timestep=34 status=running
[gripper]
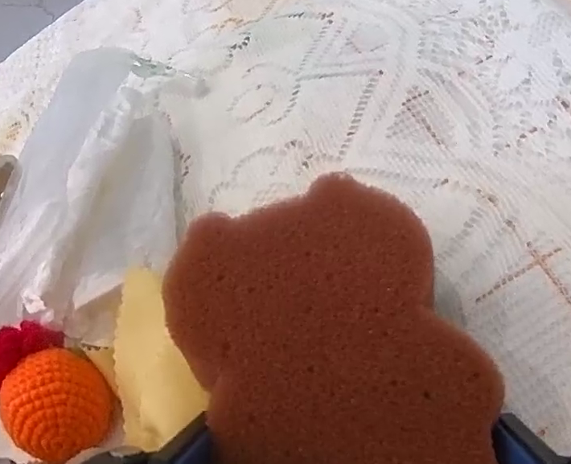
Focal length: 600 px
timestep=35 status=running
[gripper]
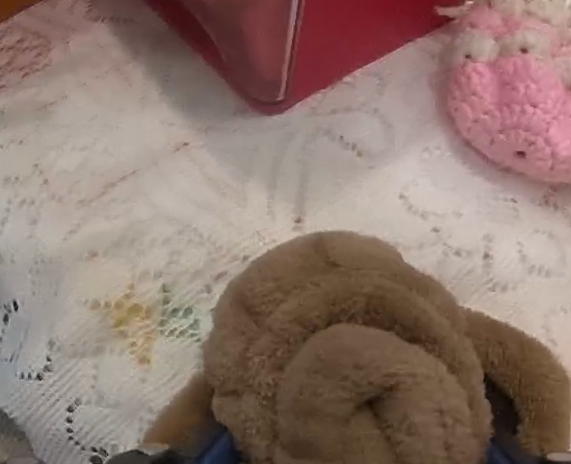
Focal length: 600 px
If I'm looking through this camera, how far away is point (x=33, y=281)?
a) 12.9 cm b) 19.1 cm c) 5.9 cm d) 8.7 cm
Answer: b)
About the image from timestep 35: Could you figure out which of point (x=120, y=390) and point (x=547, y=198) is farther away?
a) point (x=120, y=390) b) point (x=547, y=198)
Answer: b)
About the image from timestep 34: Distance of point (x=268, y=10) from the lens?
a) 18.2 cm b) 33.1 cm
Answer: b)
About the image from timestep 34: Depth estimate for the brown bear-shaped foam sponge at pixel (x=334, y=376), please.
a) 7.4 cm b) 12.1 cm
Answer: b)
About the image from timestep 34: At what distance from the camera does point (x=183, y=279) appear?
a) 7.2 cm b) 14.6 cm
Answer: b)
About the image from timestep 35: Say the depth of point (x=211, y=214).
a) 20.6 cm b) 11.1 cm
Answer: a)
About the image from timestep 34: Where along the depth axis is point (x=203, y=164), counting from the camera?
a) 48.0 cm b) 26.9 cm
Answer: b)
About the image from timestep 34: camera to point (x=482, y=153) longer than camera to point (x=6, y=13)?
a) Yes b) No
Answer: b)
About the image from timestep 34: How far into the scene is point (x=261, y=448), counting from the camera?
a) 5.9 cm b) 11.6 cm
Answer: b)
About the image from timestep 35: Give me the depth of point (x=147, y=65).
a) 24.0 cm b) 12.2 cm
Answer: a)
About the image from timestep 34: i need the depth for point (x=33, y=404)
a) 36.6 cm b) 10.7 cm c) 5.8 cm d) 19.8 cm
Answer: d)
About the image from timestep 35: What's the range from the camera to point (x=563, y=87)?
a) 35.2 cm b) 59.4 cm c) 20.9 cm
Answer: c)
